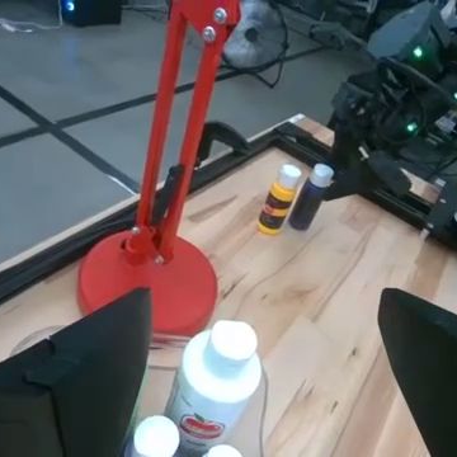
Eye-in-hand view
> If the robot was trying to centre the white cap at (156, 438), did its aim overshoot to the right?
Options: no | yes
yes
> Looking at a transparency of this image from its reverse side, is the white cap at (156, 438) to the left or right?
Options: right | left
right
